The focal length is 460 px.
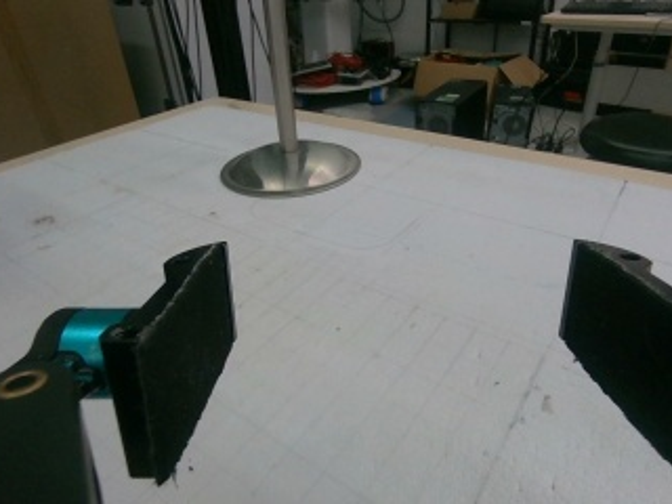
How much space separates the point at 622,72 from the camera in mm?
1737

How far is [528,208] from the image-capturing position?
1.247 ft

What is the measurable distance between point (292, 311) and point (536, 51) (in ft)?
11.40

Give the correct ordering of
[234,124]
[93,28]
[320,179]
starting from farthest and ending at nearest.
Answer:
[93,28] > [234,124] > [320,179]

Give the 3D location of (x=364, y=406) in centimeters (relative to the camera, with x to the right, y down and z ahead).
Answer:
(1.4, 7.6, 22.4)

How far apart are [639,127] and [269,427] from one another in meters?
1.25

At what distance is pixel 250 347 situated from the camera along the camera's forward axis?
265mm

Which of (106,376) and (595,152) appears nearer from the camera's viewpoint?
(106,376)

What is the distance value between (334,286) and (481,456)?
0.14 m

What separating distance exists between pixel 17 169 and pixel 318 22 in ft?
10.59

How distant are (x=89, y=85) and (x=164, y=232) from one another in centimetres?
171.6

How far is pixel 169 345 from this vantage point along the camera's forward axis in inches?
2.88

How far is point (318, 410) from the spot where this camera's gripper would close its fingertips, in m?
0.14

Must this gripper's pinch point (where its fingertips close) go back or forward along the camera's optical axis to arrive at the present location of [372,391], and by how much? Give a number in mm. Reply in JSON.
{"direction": "forward", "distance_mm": 120}

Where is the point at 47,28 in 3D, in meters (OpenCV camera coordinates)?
(-1.004, -0.779, 1.608)

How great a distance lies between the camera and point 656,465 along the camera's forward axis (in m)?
0.19

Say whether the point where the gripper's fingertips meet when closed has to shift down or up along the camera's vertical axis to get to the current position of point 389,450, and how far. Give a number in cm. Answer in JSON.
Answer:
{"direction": "down", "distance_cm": 8.2}

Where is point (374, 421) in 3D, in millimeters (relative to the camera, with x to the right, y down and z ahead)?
(19, 81, 217)

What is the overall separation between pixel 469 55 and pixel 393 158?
299.4 cm

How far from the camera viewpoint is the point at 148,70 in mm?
2347

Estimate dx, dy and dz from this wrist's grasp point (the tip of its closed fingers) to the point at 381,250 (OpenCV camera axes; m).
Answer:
(0.022, -0.007, 0.230)

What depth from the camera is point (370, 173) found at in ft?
1.52

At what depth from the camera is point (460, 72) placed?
8.713 ft

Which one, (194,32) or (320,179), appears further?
(194,32)

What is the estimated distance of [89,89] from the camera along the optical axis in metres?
1.77

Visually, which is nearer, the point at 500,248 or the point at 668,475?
the point at 668,475

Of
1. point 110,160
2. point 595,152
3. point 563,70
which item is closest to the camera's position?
point 110,160
